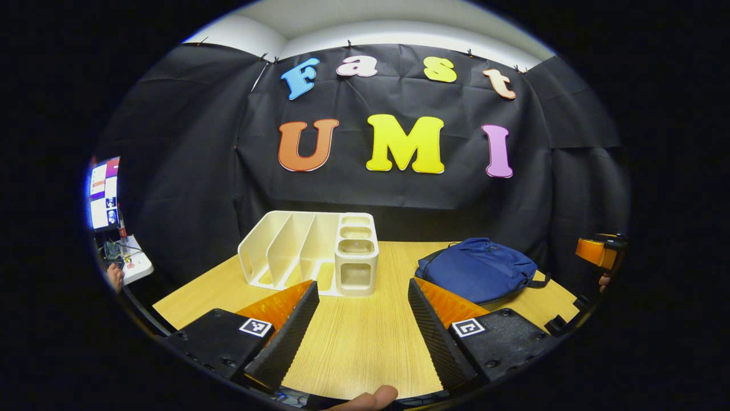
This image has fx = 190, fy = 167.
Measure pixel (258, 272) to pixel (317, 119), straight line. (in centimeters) 75.5
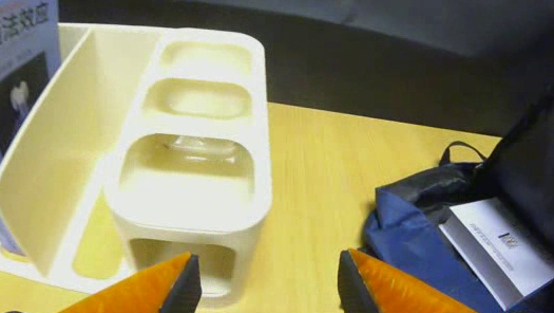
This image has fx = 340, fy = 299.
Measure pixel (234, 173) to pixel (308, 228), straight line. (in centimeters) 17.3
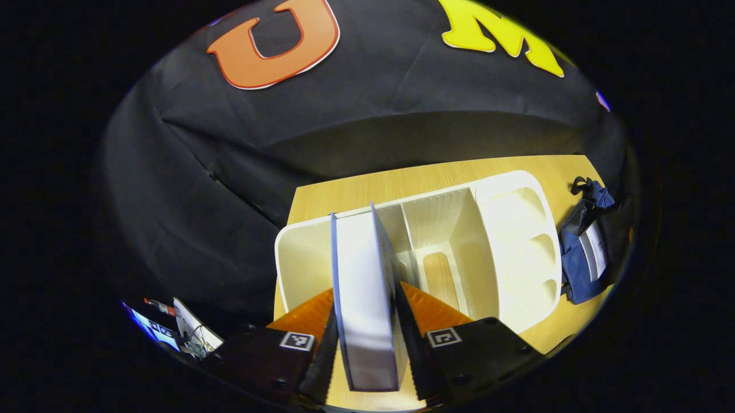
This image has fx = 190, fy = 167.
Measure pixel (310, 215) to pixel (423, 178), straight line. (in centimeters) 31.3
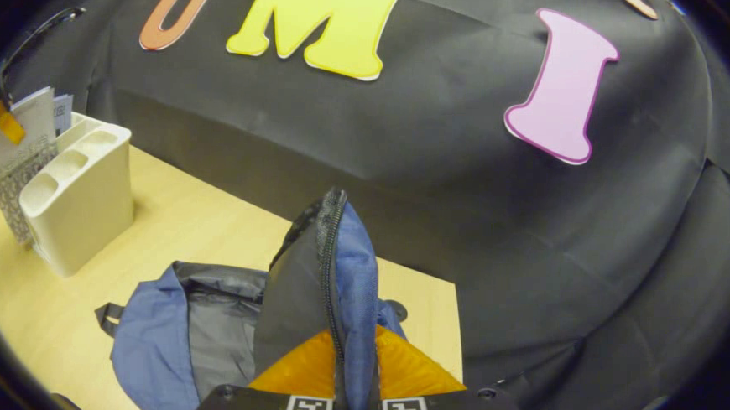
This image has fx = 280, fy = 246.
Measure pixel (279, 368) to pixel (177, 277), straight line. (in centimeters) 32.6
